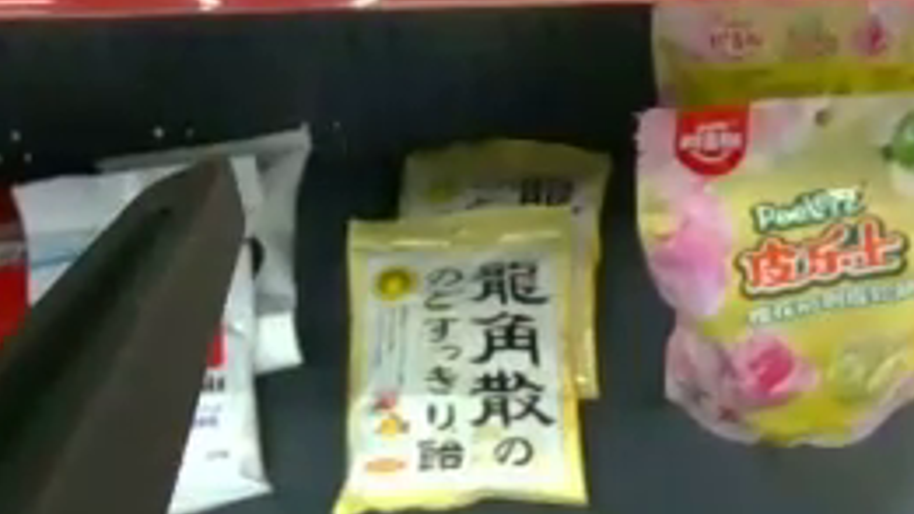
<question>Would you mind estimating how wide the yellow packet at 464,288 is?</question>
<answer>I'd put it at 11.8 cm.</answer>
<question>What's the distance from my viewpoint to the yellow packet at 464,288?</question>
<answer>That's 66.4 cm.</answer>
